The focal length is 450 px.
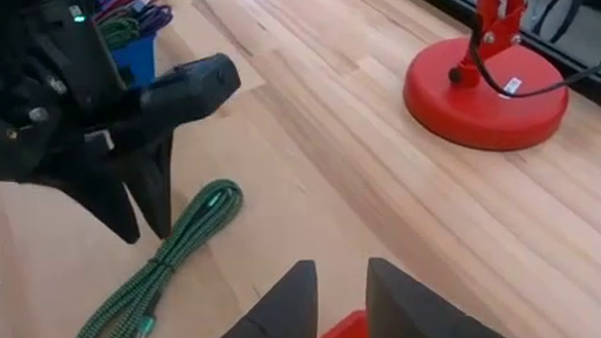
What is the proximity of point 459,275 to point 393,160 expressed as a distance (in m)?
0.118

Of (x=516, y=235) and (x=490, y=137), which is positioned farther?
(x=490, y=137)

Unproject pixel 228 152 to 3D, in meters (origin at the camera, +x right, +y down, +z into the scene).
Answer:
(-0.064, -0.014, 0.399)

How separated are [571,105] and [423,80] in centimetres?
14.9

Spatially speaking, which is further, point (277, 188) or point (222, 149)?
point (222, 149)

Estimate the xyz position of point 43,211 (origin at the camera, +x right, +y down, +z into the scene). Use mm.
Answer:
(-207, 35, 357)

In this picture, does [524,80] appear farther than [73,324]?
Yes

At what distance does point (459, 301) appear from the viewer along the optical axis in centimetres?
29.5

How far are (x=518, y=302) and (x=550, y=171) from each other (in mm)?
136

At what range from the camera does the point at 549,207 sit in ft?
1.142

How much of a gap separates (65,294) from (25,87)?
6.54 inches

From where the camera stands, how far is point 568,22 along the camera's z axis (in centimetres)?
208.3

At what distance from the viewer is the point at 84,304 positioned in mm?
299

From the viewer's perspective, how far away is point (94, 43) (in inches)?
9.42

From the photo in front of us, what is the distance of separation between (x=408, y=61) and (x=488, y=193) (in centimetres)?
19.1

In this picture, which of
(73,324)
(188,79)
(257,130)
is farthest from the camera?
(257,130)

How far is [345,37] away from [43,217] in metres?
0.362

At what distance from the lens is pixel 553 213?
0.345 meters

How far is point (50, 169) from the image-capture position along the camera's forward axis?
257 mm

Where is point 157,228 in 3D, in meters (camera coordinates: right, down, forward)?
(-0.091, 0.038, 0.282)

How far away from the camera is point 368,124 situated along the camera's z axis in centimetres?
42.0

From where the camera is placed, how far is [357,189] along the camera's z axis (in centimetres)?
36.5

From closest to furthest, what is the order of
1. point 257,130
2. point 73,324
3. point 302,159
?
point 73,324 < point 302,159 < point 257,130
